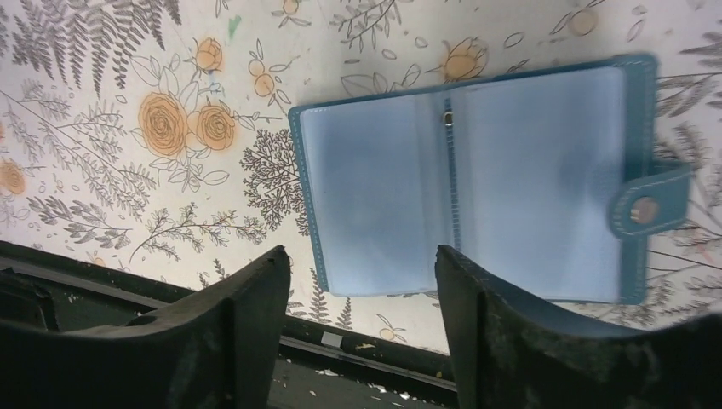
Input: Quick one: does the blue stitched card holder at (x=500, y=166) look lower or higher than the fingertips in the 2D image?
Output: In the 2D image, the blue stitched card holder at (x=500, y=166) appears higher than the fingertips.
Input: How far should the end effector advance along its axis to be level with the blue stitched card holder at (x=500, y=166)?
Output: Estimated 1.6 inches.
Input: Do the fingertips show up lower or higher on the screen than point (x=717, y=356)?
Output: In the 2D image, the fingertips appear higher than point (x=717, y=356).
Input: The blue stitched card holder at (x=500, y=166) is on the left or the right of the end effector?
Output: From what I can see, right.
